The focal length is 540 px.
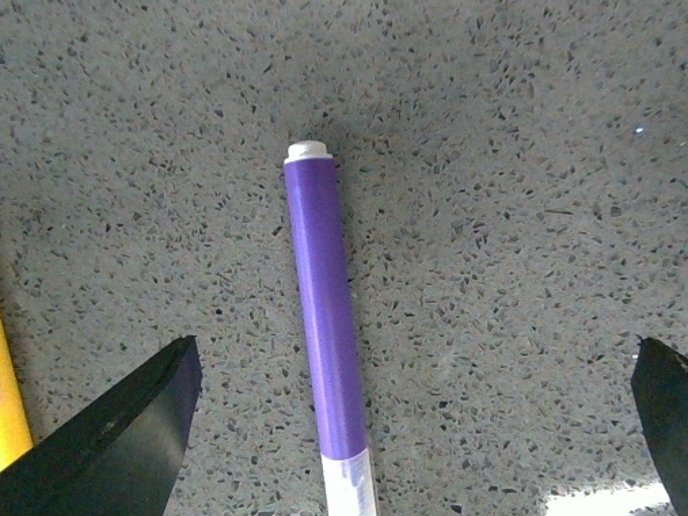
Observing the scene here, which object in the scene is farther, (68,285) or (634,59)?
(68,285)

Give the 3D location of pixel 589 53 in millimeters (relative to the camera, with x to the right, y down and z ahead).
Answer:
(75, -62, 160)

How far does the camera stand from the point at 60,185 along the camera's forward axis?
0.594 ft

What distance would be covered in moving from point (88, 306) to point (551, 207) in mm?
153

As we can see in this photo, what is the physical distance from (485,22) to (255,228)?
0.096m

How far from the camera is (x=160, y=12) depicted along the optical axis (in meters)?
0.173

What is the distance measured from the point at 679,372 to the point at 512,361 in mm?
84

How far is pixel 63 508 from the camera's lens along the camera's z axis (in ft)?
0.207

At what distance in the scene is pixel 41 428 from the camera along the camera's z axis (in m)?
0.188

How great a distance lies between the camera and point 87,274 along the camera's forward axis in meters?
0.182

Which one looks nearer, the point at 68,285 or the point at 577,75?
the point at 577,75

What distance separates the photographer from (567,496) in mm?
170

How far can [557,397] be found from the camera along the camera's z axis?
0.551ft

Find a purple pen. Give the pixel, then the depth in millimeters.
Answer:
[326,340], 165 millimeters

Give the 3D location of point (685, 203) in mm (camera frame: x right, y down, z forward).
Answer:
(104, -17, 160)

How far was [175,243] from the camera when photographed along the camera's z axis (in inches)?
7.00

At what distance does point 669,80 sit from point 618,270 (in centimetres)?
5.9
